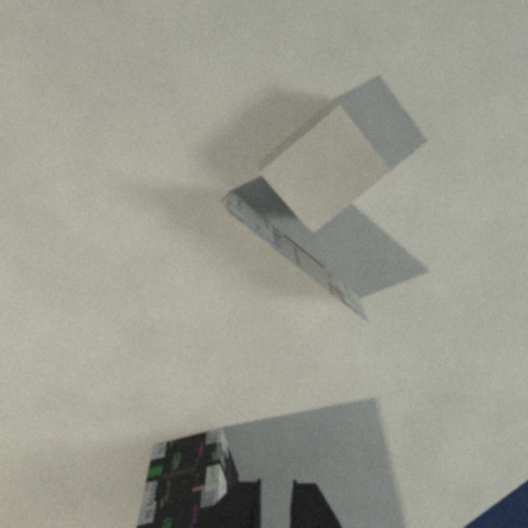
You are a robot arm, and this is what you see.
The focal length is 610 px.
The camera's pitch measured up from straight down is 23 degrees.
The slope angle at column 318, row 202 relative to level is 0 degrees.
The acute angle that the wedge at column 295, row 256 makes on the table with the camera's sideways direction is 41 degrees.
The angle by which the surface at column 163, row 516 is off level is 90 degrees.
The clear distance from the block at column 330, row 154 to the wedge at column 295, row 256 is 0.8 inches.
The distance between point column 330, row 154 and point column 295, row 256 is 3.2 inches.
